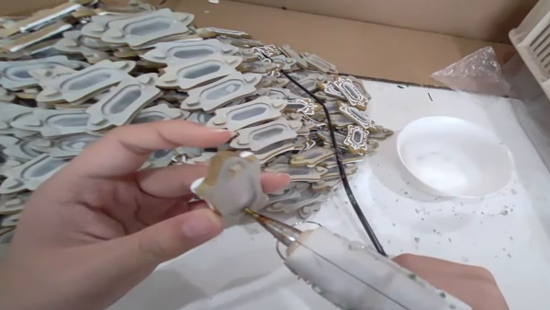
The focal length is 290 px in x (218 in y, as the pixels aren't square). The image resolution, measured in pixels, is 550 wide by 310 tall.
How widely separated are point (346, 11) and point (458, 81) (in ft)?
0.711

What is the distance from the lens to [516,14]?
362mm

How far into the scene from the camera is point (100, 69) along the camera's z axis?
23.7 cm

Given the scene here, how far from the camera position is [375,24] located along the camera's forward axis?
42.9cm

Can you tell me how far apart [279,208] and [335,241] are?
14.6 centimetres

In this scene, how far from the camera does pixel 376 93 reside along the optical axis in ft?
1.165

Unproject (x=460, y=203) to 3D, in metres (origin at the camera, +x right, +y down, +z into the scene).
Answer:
(0.184, 0.064, 0.248)

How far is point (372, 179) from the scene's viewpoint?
10.70 inches

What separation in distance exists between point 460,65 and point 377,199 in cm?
28.3

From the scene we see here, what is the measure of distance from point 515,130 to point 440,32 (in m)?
0.245

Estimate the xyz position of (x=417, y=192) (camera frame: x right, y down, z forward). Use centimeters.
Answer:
(14.0, 5.0, 25.8)

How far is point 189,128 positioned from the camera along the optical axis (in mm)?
125

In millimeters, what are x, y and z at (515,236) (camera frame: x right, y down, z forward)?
(228, 104, 222)

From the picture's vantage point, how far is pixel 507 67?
346mm

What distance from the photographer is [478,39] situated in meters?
0.413

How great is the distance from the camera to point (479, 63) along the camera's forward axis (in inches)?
13.36
